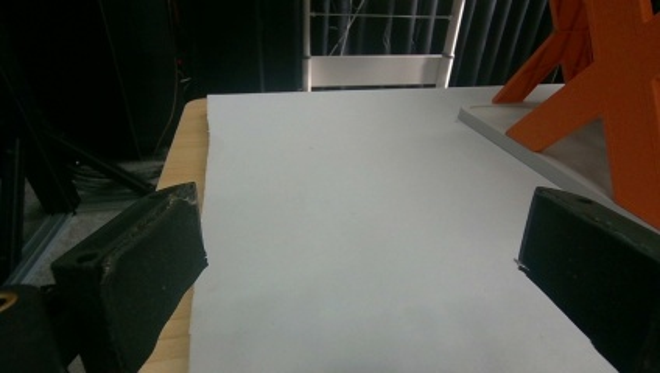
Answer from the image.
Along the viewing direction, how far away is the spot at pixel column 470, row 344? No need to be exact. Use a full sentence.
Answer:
The distance between the lens and the spot at pixel column 470, row 344 is 6 in.
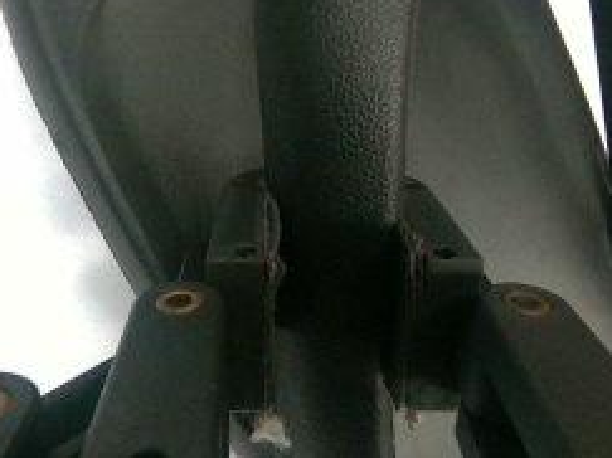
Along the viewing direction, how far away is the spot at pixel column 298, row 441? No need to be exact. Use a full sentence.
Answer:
The distance between the lens and the spot at pixel column 298, row 441 is 4 in.
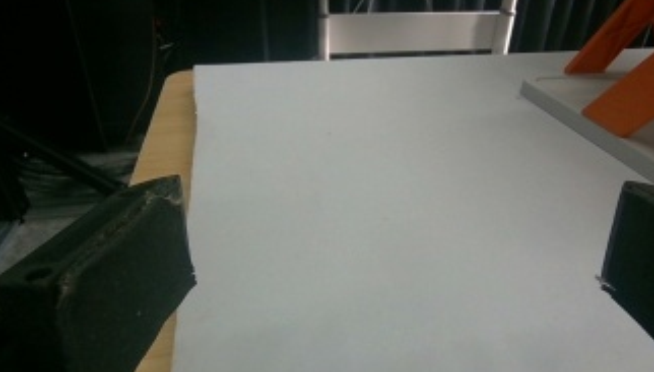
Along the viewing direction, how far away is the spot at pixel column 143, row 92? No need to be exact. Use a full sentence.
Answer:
The distance between the lens and the spot at pixel column 143, row 92 is 63 in.
